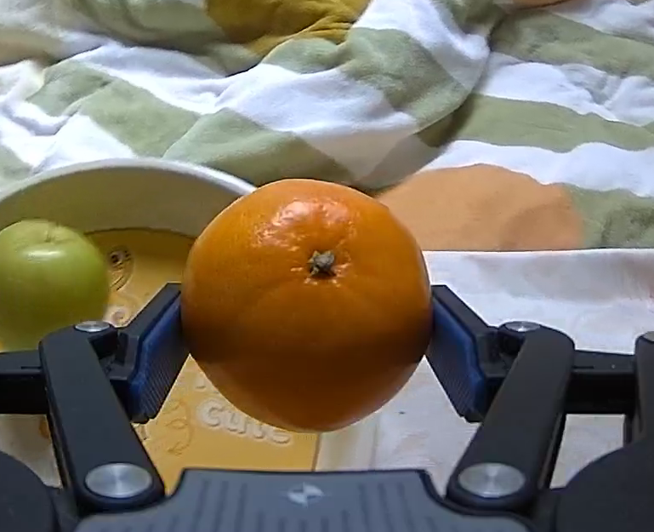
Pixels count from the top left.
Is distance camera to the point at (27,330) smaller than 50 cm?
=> yes
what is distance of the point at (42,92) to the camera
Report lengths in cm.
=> 56.0 cm
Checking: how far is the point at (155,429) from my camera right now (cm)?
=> 22.2 cm
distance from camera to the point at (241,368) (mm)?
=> 117 mm
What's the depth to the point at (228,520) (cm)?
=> 5.7 cm
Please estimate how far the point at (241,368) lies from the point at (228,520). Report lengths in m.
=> 0.061 m
